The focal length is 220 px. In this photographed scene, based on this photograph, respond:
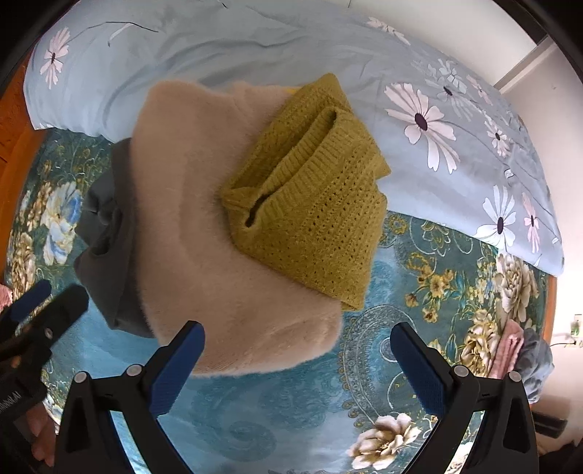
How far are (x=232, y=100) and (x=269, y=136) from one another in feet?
0.22

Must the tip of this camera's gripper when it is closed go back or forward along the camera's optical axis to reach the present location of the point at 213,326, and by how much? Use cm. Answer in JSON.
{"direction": "forward", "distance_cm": 6.3}

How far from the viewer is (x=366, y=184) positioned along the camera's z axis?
0.27 metres

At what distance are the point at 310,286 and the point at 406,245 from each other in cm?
22.0

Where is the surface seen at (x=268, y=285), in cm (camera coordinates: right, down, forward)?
(-2.6, 3.3, 23.8)

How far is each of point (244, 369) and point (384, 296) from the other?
0.828ft

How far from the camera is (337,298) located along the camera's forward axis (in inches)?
10.10

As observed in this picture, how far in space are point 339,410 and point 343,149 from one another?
40.5cm

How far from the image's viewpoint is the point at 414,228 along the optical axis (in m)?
0.37

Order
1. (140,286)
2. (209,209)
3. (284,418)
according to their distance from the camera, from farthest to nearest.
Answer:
(284,418) > (209,209) > (140,286)

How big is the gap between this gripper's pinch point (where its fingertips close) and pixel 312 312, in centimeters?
11.7

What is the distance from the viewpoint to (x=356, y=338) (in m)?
0.33

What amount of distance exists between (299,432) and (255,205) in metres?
0.38

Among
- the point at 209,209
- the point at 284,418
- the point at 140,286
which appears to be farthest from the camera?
the point at 284,418

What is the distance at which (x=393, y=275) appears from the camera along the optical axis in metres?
0.35

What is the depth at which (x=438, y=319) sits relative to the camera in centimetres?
35.1

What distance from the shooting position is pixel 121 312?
152 millimetres

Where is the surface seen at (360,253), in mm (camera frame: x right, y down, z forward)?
(85, -2, 268)

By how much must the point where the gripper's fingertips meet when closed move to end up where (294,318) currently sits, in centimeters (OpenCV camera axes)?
(0.1, 3.0, 10.3)

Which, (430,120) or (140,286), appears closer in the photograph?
(140,286)

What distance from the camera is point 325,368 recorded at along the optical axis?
1.056 ft

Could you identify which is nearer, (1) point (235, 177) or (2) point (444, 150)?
(1) point (235, 177)

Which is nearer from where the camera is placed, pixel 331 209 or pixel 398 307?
pixel 331 209

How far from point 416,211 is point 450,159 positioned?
163 mm

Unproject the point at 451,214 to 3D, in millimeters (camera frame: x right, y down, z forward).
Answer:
(319, -81, 360)

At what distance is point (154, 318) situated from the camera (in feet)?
0.54

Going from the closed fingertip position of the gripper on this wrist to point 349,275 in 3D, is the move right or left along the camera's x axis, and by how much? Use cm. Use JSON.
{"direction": "right", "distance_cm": 6.7}
